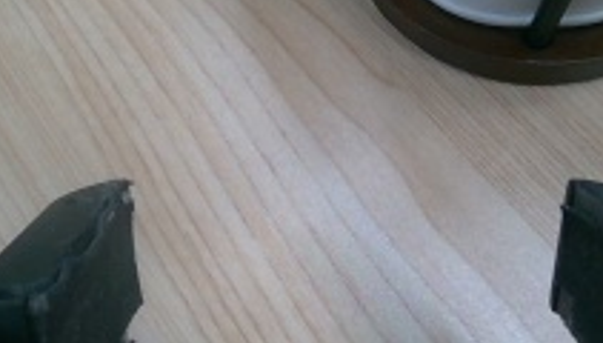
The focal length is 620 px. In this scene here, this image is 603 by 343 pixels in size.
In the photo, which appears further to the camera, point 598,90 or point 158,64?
point 158,64

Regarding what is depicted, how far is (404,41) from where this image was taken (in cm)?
18.8

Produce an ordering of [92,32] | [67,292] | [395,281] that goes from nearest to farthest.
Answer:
[67,292], [395,281], [92,32]

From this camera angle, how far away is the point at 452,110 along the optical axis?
17.7 cm

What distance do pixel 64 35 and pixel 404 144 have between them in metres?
0.12

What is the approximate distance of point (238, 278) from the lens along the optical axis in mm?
164

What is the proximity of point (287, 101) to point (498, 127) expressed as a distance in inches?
2.38

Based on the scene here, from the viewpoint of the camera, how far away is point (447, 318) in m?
0.15

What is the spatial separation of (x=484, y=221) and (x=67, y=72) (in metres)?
0.14

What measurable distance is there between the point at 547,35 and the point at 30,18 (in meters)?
0.16

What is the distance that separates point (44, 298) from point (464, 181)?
125 millimetres

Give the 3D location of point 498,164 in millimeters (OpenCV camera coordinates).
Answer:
(53, -2, 169)

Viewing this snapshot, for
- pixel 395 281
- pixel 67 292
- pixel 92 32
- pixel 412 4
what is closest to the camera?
pixel 67 292

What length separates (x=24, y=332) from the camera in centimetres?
6.3

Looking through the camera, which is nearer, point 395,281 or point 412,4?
point 395,281

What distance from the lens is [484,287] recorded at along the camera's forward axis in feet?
0.51

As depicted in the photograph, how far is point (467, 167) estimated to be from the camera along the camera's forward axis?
16.9cm

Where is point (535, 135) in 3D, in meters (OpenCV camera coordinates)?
(0.064, -0.010, 0.171)

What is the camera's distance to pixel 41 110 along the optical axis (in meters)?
0.19

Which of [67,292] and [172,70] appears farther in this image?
[172,70]

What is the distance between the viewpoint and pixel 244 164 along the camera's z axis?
17.7cm

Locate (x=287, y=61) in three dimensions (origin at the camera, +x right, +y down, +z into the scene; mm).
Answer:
(-4, -33, 190)
